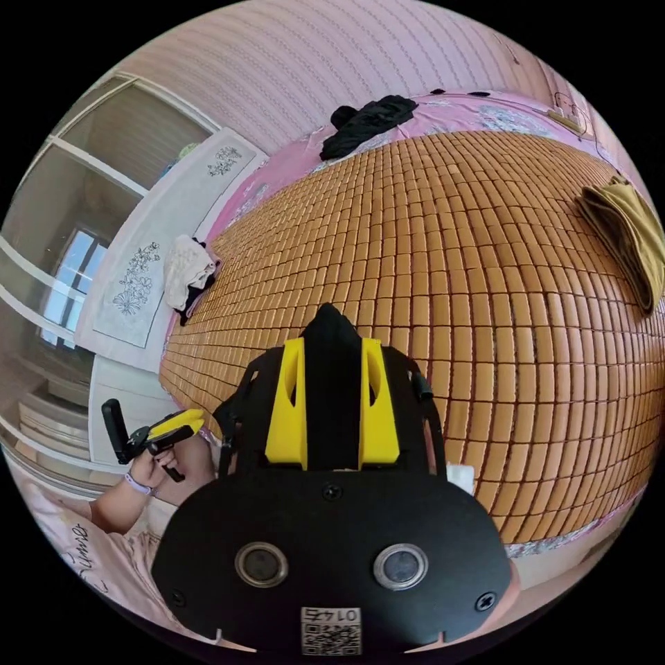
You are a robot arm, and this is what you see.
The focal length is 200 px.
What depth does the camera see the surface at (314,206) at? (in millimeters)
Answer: 402 millimeters.
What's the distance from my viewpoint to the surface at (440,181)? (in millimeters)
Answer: 238 millimeters.
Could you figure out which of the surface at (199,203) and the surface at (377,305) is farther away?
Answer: The surface at (199,203).
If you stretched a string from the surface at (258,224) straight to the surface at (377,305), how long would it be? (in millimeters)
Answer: 548 millimeters.
